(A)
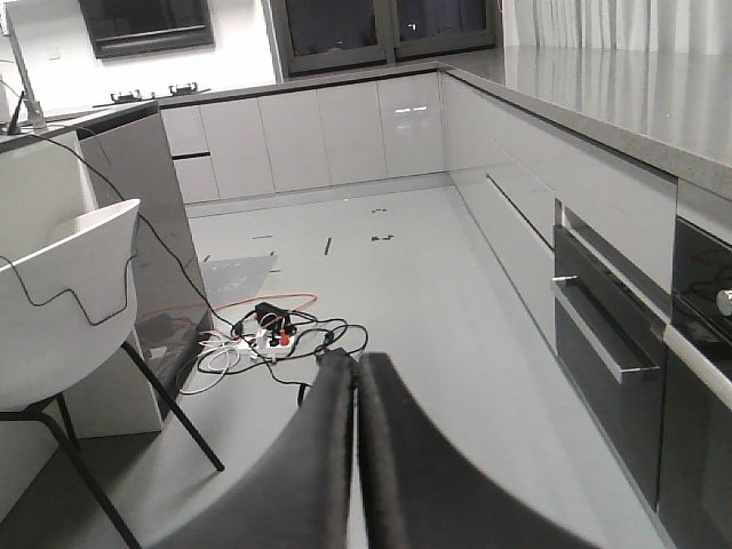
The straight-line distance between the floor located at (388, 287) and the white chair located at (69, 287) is 1.55 m.
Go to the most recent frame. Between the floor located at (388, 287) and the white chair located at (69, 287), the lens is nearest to the white chair.
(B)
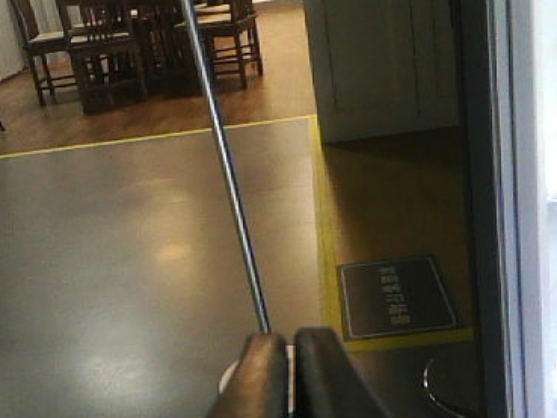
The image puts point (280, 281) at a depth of 2.31 m.
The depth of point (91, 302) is 2.37 m.
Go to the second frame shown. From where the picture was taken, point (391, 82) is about 3.59 m away.
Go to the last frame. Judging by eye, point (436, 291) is 2.09 m from the camera.
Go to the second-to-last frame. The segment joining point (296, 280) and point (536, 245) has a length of 1.27 m.
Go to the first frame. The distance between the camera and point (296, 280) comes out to 2.66 m.
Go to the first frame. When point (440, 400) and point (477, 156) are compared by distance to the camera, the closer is point (440, 400).
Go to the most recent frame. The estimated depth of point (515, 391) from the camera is 0.94 m.
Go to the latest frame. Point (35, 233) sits 3.04 m from the camera.
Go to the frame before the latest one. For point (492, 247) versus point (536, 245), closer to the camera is point (536, 245).
